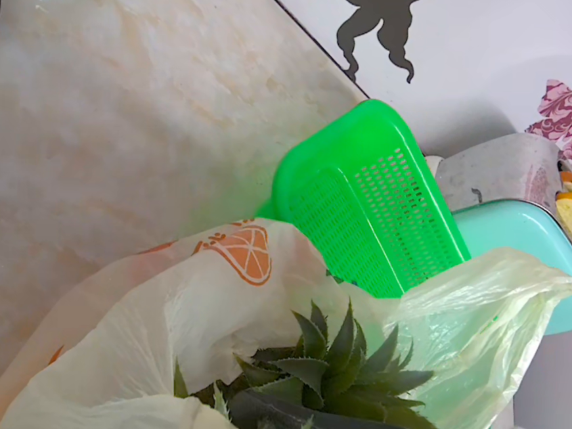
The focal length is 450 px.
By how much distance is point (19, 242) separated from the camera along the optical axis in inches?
12.95

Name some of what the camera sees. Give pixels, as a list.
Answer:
- pineapple (334, 365)

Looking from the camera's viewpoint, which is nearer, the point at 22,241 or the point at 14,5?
the point at 22,241

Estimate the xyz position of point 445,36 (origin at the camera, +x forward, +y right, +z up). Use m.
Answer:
(0.662, 0.221, 0.227)

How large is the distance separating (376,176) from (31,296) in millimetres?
416

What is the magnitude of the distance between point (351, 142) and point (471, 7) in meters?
0.240

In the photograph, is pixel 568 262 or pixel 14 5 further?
pixel 568 262

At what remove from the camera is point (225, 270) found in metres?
0.245

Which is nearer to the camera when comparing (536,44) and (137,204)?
(137,204)

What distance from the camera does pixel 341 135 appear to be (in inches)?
18.84

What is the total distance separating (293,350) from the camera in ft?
0.886

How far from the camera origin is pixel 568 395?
0.797 metres

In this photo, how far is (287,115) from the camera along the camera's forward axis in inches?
22.50

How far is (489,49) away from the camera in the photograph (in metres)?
0.664

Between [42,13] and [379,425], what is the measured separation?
39.8cm

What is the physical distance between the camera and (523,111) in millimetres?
732

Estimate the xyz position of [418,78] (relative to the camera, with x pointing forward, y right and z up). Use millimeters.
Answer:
(720, 201, 191)

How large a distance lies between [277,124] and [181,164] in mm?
153
